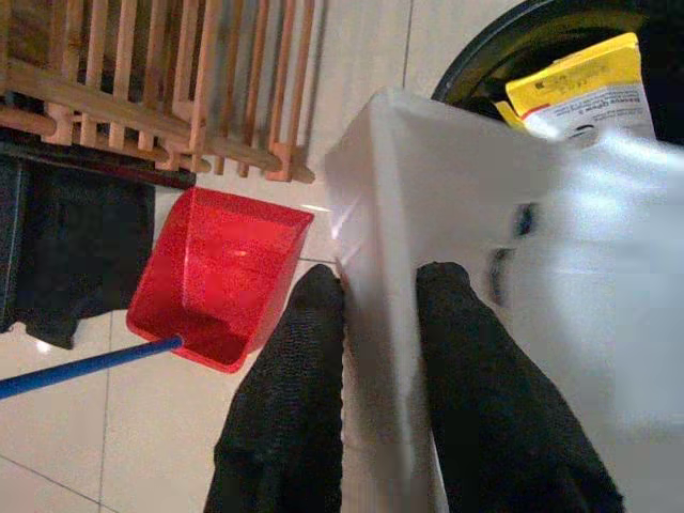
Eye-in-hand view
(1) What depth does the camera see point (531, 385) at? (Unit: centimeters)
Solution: 6.2 centimeters
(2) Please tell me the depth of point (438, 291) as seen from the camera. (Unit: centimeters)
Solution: 7.9 centimeters
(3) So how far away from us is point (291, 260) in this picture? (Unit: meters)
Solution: 0.704 meters
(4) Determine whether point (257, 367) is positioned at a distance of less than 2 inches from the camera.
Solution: No
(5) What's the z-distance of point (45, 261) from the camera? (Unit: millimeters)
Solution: 670 millimeters
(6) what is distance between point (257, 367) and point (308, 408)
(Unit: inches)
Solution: 0.4 inches
